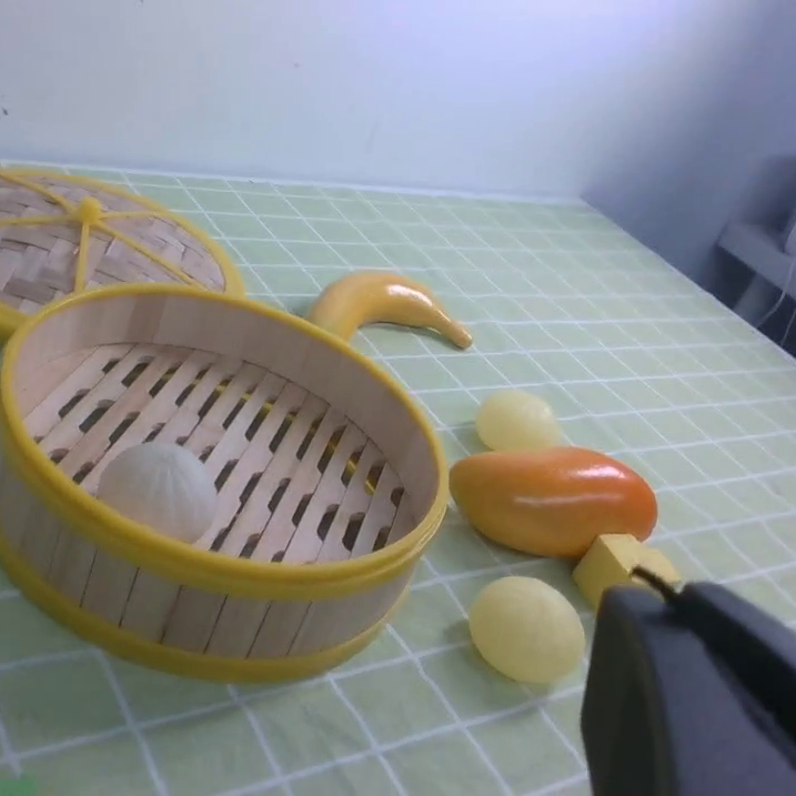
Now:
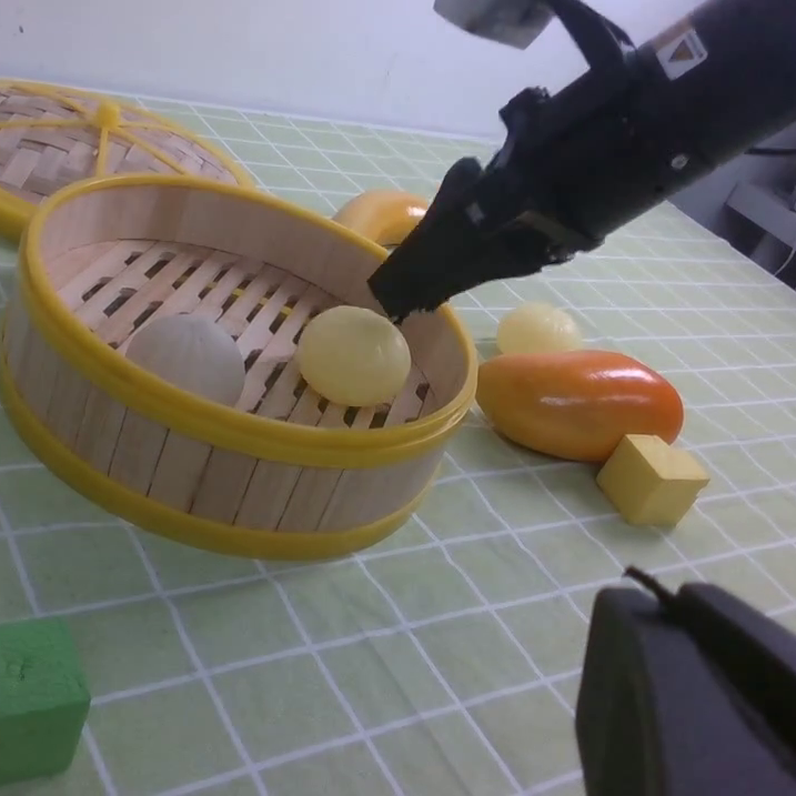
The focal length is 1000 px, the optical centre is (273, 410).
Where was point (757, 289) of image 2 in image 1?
[742, 348]
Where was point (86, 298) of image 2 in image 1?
[62, 413]
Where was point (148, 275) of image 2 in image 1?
[125, 383]
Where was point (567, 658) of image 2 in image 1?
[539, 776]
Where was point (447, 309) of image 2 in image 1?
[420, 413]
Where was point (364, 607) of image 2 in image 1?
[336, 731]
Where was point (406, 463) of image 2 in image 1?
[376, 586]
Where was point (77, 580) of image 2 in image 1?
[48, 718]
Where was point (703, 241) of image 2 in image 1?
[689, 296]
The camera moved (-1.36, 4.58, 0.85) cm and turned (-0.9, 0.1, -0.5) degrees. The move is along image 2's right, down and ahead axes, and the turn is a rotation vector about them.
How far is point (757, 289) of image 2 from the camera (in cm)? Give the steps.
Same point in image 1: (742, 348)
Lens distortion: small
Corrected for the turn = (742, 348) rotated by (0.9, -0.1, 0.5) degrees = (741, 336)
Shift in y = 336 − 289 = 47 px
Pixels from centre = 336 − 410 = -74 px
Depth = (focal length × move down − pixels from centre × move ahead) / shift = (1000 × 4.58 − (-74) × 0.85) / 47 = (4580 − (-62.9)) / 47 = 4642.9 / 47 = 98.8 cm
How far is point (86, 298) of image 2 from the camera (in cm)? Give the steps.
Same point in image 1: (62, 413)
Lens distortion: small
Corrected for the turn = (62, 413) rotated by (0.9, -0.1, 0.5) degrees = (60, 395)
Shift in y = 395 − 298 = 97 px
Pixels from centre = 395 − 410 = -15 px
Depth = (focal length × move down − pixels from centre × move ahead) / shift = (1000 × 4.58 − (-15) × 0.85) / 97 = (4580 − (-12.75)) / 97 = 4592.75 / 97 = 47.3 cm
